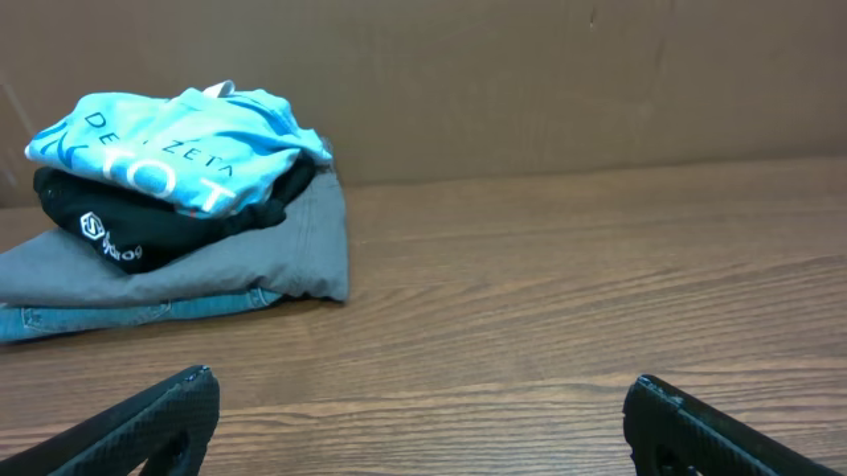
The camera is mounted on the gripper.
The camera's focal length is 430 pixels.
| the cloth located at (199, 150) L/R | left |
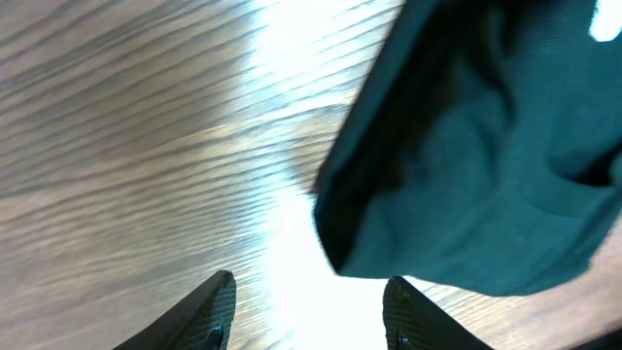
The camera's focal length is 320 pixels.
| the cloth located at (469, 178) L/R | right |
